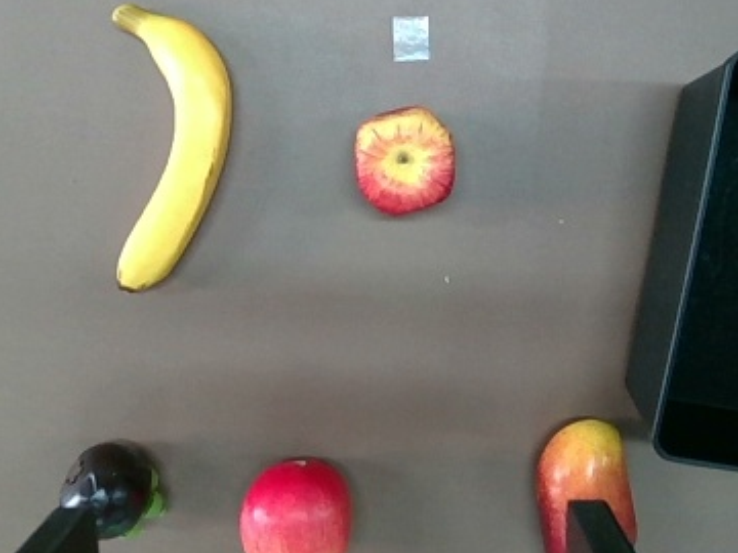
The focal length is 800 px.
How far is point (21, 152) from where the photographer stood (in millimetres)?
549

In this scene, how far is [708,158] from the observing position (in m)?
0.440

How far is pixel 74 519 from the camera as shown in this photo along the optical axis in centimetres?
14.4

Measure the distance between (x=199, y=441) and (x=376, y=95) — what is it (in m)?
0.277

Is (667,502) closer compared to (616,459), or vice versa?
(616,459)

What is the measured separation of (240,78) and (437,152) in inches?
5.96

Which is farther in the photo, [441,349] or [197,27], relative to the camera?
[441,349]

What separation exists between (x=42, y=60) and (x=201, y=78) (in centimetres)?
12.1

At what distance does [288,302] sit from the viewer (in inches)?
22.21

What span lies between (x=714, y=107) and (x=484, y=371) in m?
0.237

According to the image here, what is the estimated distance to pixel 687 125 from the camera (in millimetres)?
495

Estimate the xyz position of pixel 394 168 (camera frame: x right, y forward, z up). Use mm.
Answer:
(16, 487, 67)

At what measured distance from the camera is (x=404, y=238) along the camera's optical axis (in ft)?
1.818

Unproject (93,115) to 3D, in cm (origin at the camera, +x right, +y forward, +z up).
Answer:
(-19.0, 54.4, 11.1)

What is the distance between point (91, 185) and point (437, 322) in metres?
0.260

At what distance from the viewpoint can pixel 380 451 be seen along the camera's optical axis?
58.2 centimetres

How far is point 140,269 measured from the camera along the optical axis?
534 millimetres

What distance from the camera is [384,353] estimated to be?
56.9cm

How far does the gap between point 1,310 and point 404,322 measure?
0.286 meters

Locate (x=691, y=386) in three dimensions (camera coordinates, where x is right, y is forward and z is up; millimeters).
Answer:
(230, 567, -78)
